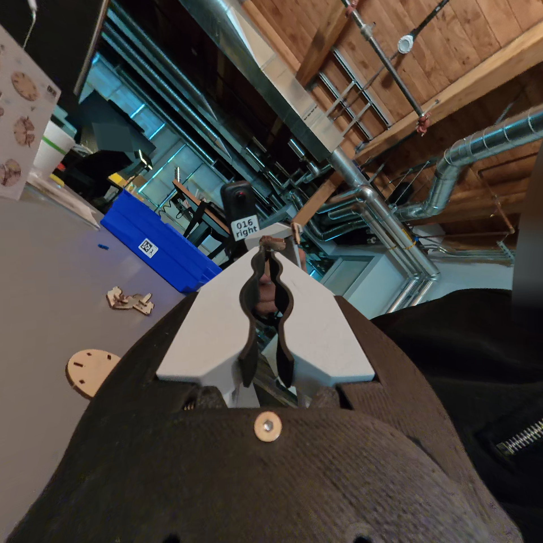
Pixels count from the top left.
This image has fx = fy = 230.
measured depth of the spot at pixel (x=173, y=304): 437 mm
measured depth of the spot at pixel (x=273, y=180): 4744 mm
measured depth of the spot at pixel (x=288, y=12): 2588 mm
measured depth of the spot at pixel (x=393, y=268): 3383 mm
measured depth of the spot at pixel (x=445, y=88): 2157 mm
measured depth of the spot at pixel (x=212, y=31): 2407 mm
